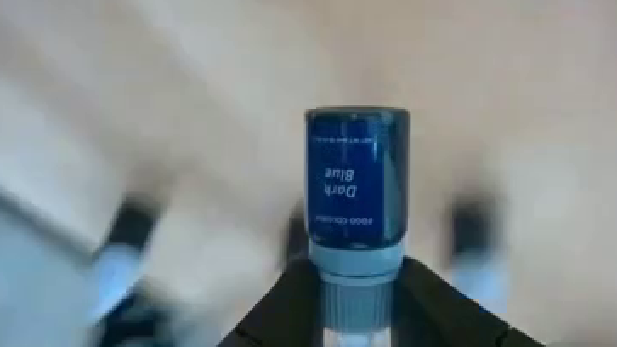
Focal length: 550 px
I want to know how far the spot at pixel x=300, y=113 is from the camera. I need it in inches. 6.8 inches
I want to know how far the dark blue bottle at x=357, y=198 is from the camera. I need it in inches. 3.4 inches
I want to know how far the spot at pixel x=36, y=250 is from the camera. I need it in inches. 11.4 inches
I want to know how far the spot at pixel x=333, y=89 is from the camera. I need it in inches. 6.4 inches
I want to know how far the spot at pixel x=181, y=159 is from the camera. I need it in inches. 8.0 inches
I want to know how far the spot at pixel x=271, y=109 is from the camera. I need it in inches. 6.9 inches
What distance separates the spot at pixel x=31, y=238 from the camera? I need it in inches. 11.0 inches
